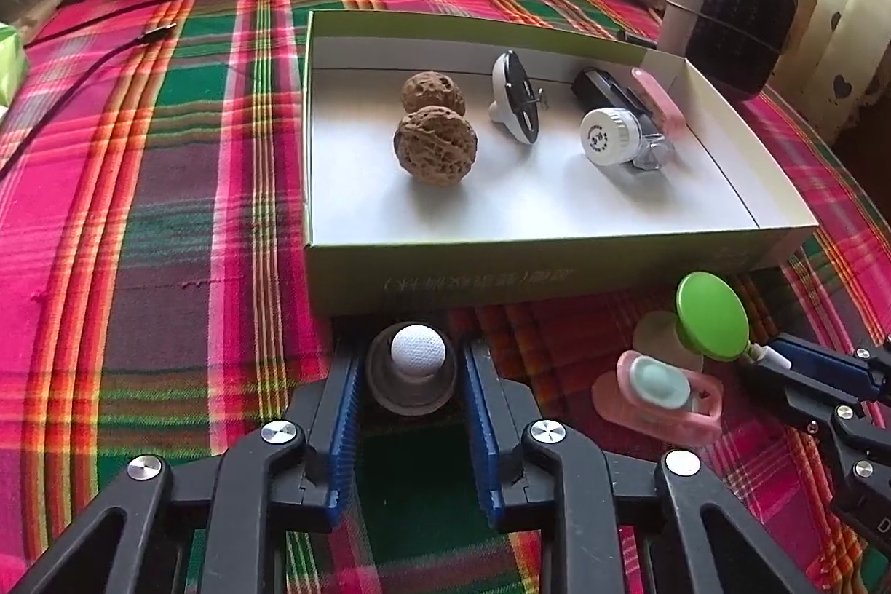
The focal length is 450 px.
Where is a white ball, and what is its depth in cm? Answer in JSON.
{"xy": [416, 349], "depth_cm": 10.9}
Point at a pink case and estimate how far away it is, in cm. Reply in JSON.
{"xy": [666, 116], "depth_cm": 21.1}
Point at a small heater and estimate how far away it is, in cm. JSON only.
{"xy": [731, 4], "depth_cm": 24.0}
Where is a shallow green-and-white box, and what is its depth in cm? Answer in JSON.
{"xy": [537, 221], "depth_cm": 17.2}
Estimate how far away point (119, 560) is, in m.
0.042
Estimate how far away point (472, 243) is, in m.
0.112
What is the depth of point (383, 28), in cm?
20.5
